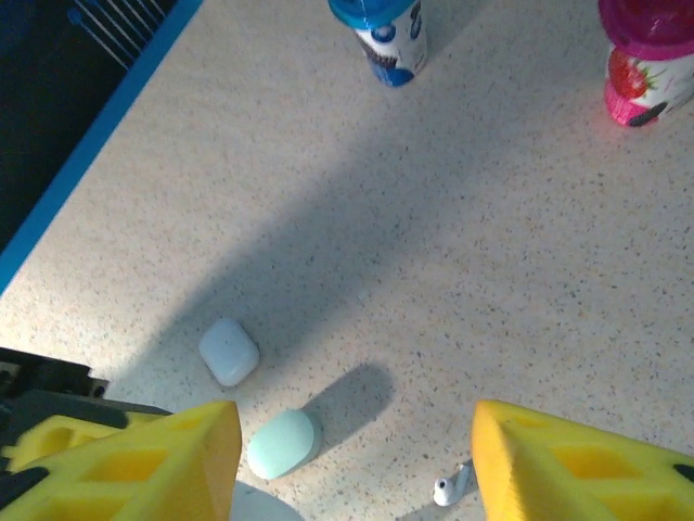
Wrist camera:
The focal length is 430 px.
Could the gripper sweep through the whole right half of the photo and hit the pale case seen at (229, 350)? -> no
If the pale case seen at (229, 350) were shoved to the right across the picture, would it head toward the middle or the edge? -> the middle
